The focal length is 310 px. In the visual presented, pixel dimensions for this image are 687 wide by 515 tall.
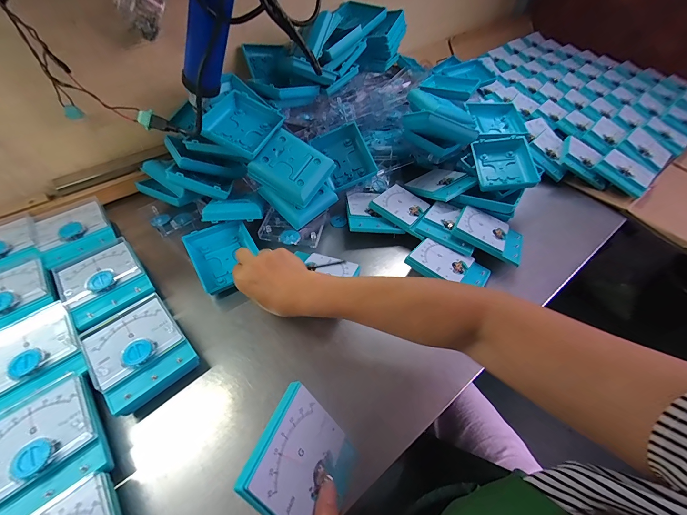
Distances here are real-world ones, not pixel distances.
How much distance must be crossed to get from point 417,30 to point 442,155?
625mm

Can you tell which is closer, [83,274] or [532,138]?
[83,274]

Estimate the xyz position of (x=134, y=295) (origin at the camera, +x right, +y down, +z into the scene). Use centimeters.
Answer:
(-29.0, 5.3, 42.5)

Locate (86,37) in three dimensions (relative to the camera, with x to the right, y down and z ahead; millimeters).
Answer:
(-408, -349, 486)

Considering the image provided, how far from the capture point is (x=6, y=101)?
0.479 meters

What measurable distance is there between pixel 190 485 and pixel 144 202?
48.4cm

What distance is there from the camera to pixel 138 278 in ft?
1.436

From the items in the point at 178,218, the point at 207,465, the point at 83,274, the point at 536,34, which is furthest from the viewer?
the point at 536,34

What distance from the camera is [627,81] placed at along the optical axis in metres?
0.914

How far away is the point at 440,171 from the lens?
2.112 feet

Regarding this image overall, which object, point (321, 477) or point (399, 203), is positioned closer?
point (321, 477)

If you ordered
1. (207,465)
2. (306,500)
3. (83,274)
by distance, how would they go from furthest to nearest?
(83,274), (207,465), (306,500)

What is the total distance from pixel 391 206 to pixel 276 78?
38.3 centimetres

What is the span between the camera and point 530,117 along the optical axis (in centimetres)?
75.7

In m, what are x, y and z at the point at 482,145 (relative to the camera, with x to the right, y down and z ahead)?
(0.263, -0.212, 0.579)

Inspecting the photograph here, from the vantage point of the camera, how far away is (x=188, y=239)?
48.7 centimetres

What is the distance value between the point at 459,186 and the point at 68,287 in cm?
63.5

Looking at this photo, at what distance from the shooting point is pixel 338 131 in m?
0.570

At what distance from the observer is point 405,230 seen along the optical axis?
0.519 m

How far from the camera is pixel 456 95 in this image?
0.653 meters

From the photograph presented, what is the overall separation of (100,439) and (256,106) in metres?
0.496

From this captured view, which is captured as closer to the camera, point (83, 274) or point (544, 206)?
point (83, 274)
